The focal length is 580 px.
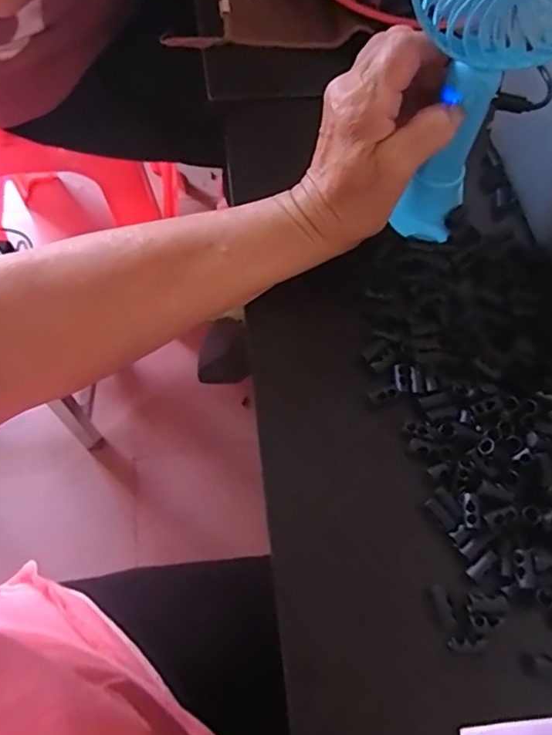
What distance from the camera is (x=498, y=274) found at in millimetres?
370

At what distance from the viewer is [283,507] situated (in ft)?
1.076

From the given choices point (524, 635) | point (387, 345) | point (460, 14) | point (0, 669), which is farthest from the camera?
point (387, 345)

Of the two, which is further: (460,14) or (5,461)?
(5,461)

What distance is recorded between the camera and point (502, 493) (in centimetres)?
30.2

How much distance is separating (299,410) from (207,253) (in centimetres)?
10.5

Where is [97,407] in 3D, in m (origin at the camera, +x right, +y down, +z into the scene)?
(-0.333, 0.071, 1.119)

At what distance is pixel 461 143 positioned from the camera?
1.151 ft

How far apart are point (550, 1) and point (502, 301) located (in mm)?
171

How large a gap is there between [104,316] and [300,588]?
0.179m

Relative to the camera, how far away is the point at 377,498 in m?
0.331

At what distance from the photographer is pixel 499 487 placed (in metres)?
0.304

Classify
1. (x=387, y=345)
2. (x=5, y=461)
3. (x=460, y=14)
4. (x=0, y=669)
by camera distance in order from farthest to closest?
(x=5, y=461), (x=387, y=345), (x=460, y=14), (x=0, y=669)

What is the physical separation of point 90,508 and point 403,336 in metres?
0.907

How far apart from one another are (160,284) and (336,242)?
0.105 m

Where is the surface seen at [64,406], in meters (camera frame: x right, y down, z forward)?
(-0.376, 0.065, 1.068)

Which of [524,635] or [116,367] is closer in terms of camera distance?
[524,635]

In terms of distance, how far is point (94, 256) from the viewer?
32.6cm

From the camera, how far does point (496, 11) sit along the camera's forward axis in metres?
0.266

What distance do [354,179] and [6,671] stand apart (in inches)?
10.67

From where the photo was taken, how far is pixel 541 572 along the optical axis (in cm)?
29.7

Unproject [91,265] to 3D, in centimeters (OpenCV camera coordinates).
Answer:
(-10.2, -5.7, 32.2)

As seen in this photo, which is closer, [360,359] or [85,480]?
[360,359]
